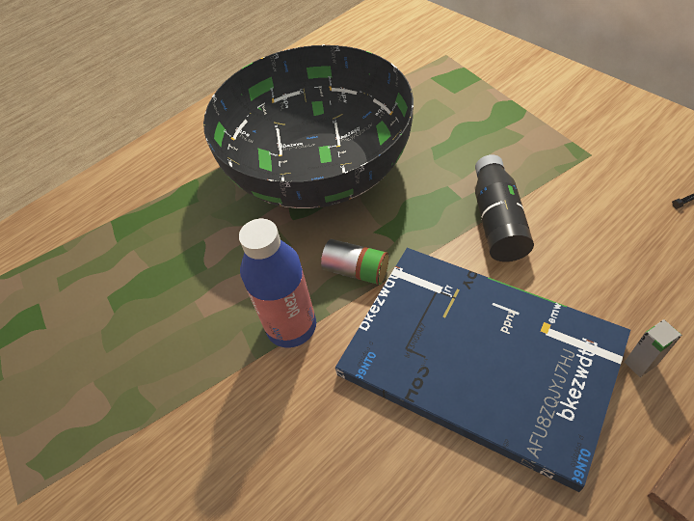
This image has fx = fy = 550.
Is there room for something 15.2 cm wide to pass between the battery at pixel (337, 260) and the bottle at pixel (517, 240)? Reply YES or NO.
NO
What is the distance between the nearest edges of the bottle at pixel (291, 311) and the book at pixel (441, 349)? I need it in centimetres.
4.2
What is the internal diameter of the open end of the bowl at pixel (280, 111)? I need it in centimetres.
22.1
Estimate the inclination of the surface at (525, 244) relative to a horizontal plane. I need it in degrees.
90
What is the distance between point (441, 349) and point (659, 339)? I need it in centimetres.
17.1
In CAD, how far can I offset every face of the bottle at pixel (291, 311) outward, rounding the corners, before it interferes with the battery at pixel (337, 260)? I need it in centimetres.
3.8
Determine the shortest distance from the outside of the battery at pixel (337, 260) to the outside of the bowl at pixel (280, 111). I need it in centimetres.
3.5
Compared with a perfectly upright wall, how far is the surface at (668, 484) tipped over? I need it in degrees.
90
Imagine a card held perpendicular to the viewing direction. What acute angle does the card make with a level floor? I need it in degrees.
37
